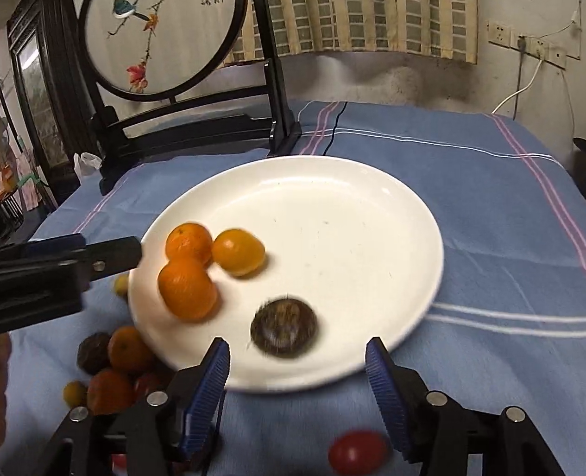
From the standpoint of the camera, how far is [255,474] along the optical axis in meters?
0.118

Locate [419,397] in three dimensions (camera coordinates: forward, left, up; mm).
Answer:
(71, -39, -48)

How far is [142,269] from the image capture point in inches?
8.66

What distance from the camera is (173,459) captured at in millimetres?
55

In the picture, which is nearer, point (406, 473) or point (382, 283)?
point (406, 473)

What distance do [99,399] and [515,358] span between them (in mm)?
283

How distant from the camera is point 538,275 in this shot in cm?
18.2

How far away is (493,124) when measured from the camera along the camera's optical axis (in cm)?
42.6

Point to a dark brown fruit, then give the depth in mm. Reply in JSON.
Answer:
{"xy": [283, 325], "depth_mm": 164}

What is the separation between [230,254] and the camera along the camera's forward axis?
210 millimetres

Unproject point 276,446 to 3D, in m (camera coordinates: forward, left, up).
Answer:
(0.131, 0.010, -0.118)

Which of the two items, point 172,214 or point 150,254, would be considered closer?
point 150,254

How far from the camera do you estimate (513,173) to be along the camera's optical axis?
0.301 m

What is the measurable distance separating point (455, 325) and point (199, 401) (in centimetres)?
17.4

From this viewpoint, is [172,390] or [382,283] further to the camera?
[382,283]

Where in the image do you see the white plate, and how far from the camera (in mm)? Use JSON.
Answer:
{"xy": [343, 233], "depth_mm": 250}

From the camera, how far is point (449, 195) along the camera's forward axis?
0.285 meters

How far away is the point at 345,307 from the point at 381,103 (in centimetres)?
97.3

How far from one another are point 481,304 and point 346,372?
0.128 m
